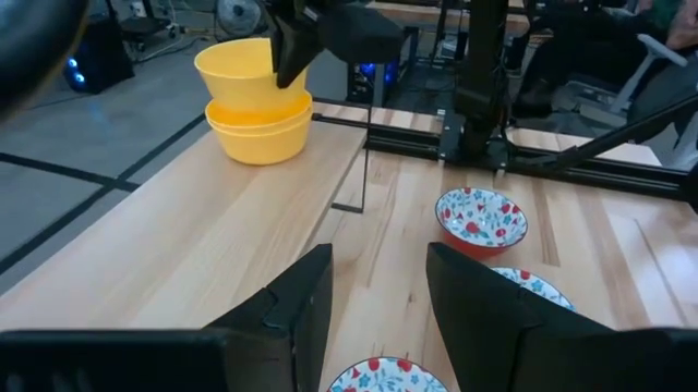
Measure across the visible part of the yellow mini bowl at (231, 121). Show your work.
Physical span ≈ 10.4 cm
Opposite edges: (208, 119), (307, 111)
Span in pixels = √((307 − 208)² + (119 − 111)²) = 99 px
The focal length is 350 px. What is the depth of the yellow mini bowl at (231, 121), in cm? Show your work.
Distance from the camera = focal length × physical span ÷ span in pixels = 350 × 10.4 ÷ 99 = 36.8 cm
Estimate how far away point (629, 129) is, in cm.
55.0
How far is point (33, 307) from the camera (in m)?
0.253
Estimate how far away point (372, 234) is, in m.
0.525
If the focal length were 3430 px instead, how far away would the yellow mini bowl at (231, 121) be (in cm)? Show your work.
Distance from the camera = focal length × physical span ÷ span in pixels = 3430 × 10.4 ÷ 99 = 360.3 cm
